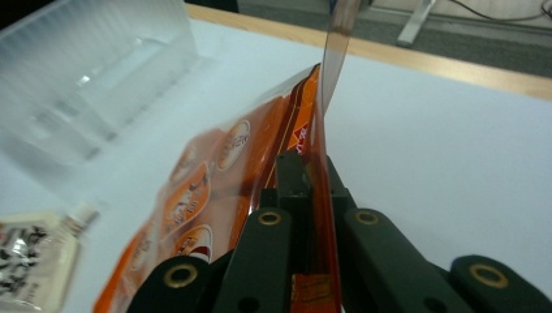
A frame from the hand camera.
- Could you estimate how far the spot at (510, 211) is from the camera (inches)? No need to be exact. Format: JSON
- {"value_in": 9}
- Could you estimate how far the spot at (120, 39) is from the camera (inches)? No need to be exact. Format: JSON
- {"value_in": 16}
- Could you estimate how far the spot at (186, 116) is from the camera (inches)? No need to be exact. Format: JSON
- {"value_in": 13}
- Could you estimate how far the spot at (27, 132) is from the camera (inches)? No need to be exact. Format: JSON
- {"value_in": 14}
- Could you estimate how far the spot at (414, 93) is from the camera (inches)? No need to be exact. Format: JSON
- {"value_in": 12}
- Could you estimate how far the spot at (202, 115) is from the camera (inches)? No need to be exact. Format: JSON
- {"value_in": 13}
